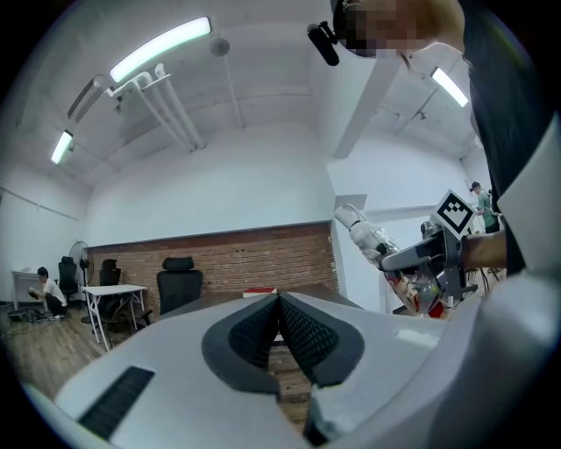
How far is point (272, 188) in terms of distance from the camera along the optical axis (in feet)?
5.194

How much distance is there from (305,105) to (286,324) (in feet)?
8.114

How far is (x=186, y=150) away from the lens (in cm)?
171.7

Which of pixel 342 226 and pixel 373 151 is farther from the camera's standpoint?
pixel 373 151

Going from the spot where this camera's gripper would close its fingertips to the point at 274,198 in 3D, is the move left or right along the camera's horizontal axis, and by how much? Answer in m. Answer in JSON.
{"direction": "left", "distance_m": 0.070}

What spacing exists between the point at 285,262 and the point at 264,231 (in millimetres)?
456

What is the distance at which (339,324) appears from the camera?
0.058m

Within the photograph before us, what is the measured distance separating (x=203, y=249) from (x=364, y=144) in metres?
2.838

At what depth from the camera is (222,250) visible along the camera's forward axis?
5.104 feet

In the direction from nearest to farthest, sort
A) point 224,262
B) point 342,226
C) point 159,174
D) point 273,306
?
1. point 273,306
2. point 342,226
3. point 224,262
4. point 159,174

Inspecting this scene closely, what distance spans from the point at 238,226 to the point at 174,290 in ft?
3.371

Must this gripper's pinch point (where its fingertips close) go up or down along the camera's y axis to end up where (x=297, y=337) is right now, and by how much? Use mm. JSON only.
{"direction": "down", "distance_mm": 25}

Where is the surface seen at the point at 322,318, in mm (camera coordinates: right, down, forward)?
(24, 53, 65)

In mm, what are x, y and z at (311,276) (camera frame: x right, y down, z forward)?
(371, 600, 1479)

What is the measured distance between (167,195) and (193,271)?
1205 millimetres

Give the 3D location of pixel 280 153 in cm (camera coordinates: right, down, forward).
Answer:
(0.1, -99.8, 170.8)

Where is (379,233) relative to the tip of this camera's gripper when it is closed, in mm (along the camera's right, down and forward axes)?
(194, -37, 124)

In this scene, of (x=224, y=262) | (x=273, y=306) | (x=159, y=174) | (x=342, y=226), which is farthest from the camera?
(x=159, y=174)

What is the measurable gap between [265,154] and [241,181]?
52.2cm

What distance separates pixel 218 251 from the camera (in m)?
1.553

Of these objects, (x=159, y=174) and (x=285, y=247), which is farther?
(x=159, y=174)

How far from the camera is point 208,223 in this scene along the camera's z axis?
4.894 feet

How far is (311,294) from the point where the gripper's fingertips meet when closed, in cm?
106.9

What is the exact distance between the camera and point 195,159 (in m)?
1.725

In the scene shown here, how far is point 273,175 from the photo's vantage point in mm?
1622

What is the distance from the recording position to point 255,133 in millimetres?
1816

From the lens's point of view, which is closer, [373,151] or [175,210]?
[175,210]
